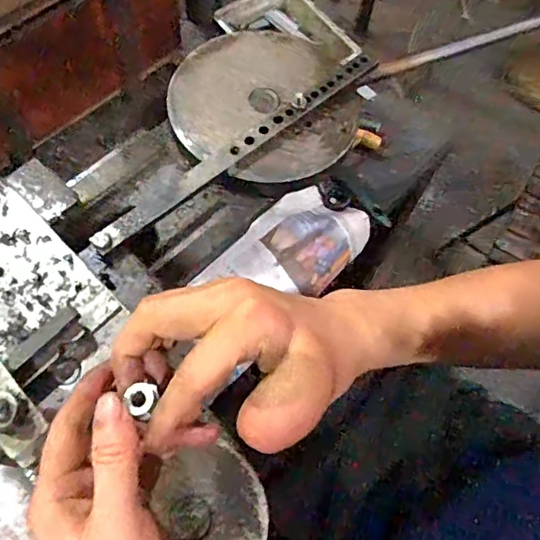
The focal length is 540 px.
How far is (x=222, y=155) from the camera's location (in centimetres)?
49.2

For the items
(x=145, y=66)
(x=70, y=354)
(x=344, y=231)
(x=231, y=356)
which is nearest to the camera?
(x=231, y=356)

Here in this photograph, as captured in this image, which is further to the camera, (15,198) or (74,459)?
(15,198)

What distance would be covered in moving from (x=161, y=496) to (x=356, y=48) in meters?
0.577

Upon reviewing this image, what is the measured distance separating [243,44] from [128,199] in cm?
20.5

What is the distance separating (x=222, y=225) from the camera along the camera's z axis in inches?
19.45

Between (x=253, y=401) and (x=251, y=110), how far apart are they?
347 mm

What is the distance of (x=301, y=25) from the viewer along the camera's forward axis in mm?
735

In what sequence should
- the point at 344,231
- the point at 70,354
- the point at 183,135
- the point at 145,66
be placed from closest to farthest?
the point at 70,354
the point at 183,135
the point at 344,231
the point at 145,66

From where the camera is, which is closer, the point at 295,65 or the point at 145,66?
the point at 295,65

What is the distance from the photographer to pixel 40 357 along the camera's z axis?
34.9 cm

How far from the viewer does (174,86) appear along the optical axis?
0.527 m

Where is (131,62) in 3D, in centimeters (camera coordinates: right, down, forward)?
(-17.9, -26.9, 68.1)

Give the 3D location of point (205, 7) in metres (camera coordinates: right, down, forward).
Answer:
(-0.087, -0.352, 0.708)

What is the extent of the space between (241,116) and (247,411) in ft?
1.129

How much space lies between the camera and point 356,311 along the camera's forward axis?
31.0 cm

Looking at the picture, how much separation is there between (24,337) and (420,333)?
10.17 inches

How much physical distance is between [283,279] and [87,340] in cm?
25.0

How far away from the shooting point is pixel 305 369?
0.844 ft

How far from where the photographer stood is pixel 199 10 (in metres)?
0.707

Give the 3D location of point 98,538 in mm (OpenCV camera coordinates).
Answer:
(-74, 114, 237)

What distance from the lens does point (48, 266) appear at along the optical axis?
390 mm

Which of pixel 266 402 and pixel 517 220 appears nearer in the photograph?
pixel 266 402
